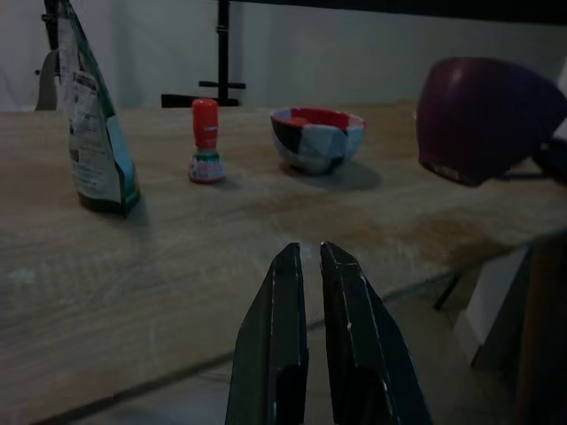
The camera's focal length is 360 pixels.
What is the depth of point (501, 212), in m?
0.413
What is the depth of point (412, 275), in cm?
28.4
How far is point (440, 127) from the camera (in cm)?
27.0
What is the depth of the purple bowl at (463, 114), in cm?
25.8
